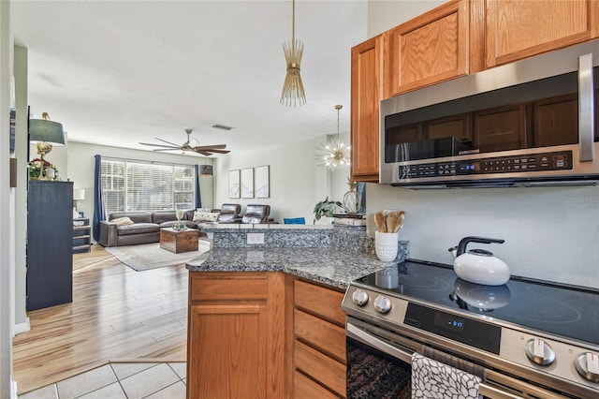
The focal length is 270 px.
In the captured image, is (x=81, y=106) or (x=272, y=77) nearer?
(x=272, y=77)

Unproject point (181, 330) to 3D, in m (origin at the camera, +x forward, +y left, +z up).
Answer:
(2.50, 1.09, -1.21)

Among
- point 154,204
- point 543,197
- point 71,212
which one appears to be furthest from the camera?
point 154,204

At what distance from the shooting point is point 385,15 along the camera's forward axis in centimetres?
178

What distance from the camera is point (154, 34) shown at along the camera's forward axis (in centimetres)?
235

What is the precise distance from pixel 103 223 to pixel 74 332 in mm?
4889

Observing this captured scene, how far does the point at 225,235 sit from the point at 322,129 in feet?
13.9

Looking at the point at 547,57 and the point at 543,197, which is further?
the point at 543,197

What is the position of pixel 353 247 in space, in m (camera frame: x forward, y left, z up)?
(1.83, -0.36, -0.33)

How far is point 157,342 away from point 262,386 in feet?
4.45

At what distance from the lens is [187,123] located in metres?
5.07

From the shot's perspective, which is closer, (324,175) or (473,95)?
(473,95)

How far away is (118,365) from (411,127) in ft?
8.36

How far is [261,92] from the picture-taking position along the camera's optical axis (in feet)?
11.8

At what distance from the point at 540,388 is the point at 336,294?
70 centimetres

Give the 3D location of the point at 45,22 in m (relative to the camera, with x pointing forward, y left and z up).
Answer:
(2.20, 2.06, 1.43)

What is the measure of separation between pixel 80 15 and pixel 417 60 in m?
2.52

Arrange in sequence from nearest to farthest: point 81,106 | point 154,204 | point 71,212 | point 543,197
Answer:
point 543,197, point 71,212, point 81,106, point 154,204

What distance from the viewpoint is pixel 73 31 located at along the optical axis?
230 cm

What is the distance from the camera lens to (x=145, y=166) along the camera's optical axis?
7.94 metres

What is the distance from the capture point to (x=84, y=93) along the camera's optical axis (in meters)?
3.62

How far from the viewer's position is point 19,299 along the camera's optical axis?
2451mm

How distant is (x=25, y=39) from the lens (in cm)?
241
